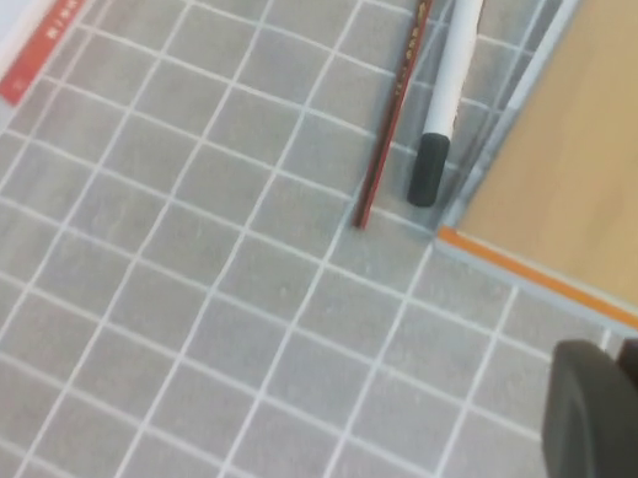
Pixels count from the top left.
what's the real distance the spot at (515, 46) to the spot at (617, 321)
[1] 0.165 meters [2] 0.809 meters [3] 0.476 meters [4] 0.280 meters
1
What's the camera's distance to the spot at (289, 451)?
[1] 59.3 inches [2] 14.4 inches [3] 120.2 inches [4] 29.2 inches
2
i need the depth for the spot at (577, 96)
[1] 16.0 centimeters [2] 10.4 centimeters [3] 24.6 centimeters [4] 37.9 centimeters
4
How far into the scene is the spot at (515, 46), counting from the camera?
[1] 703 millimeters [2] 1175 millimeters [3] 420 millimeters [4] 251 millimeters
3
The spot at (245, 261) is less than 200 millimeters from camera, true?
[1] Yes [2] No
2
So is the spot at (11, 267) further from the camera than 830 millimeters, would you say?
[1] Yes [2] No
2
